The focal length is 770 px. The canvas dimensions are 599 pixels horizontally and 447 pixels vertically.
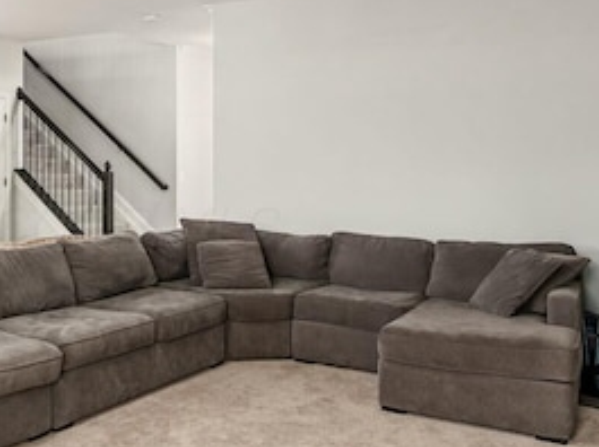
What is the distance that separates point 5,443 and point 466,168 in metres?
3.74

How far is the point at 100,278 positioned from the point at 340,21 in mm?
2781

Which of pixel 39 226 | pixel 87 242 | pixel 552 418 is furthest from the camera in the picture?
pixel 39 226

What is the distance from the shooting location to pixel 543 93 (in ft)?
18.1

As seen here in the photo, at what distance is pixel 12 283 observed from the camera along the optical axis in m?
4.12

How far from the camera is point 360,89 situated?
6.07 metres

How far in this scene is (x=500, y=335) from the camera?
4.25 m

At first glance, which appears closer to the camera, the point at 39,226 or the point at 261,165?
the point at 261,165

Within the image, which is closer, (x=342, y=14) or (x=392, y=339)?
(x=392, y=339)

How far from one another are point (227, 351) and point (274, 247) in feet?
3.42

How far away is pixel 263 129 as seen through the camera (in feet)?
21.1

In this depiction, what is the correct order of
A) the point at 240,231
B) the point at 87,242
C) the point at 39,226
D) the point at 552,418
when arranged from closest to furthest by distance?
the point at 552,418 → the point at 87,242 → the point at 240,231 → the point at 39,226

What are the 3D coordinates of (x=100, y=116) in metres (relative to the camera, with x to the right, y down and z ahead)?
(-2.56, -1.39, 9.69)

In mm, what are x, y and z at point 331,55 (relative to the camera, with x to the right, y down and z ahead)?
(209, -1301, 6165)

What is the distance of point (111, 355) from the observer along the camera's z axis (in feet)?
13.0

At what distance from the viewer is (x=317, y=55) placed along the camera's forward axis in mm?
6215

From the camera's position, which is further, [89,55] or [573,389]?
[89,55]

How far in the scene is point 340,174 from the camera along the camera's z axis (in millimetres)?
6173

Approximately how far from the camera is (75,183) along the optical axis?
9085mm

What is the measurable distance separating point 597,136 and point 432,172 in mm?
1039

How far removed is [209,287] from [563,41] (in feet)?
9.22

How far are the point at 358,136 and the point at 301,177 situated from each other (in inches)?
21.8

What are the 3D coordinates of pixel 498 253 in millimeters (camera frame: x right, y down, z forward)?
(1206, 193, 5269)
